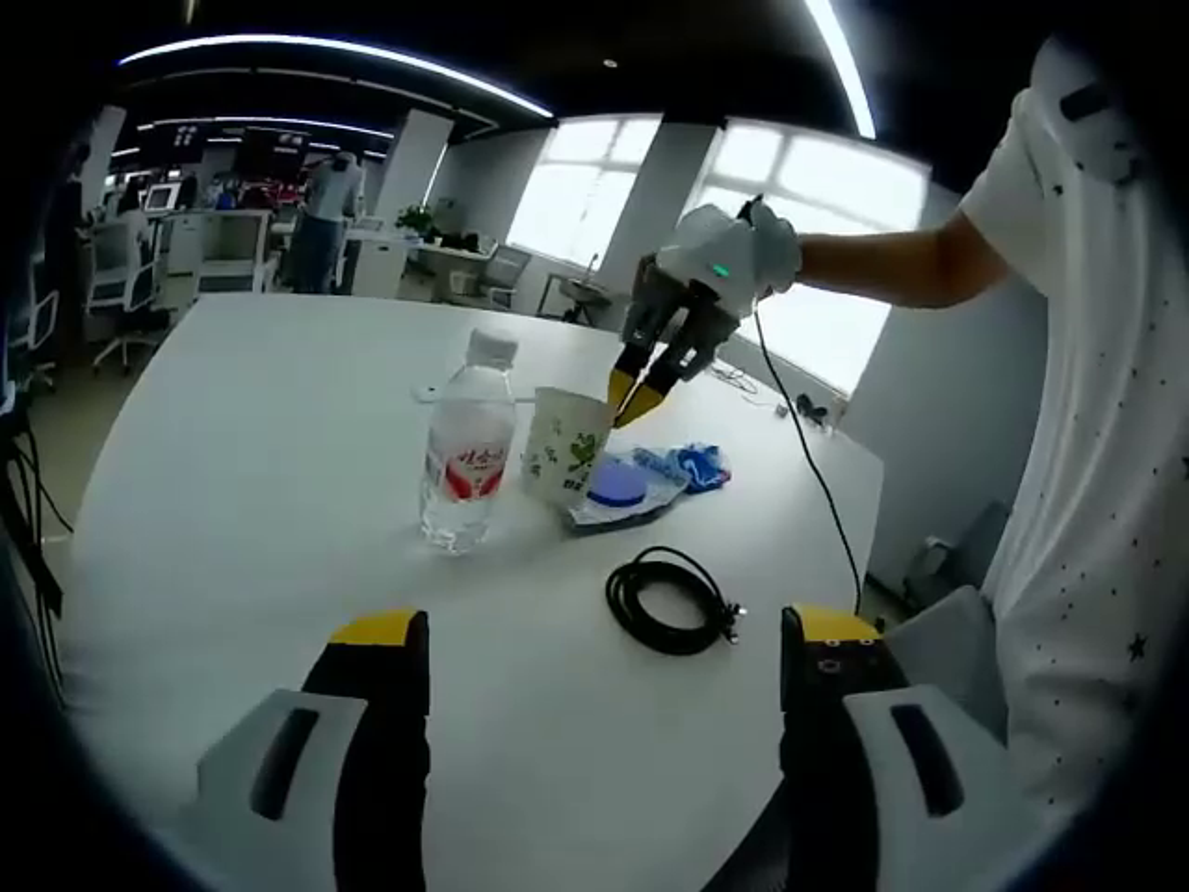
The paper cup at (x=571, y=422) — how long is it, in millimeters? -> approximately 82 millimeters
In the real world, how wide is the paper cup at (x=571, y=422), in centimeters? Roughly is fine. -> approximately 5 centimeters
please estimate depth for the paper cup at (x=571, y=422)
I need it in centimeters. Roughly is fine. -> approximately 28 centimeters
